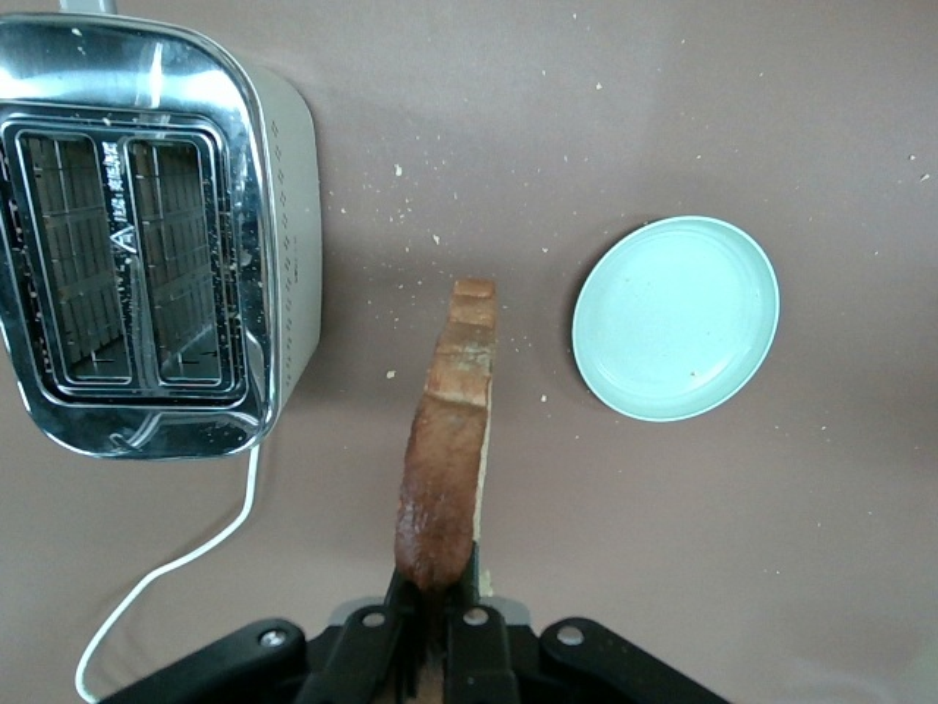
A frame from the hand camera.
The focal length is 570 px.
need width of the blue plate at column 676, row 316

~0.198 m

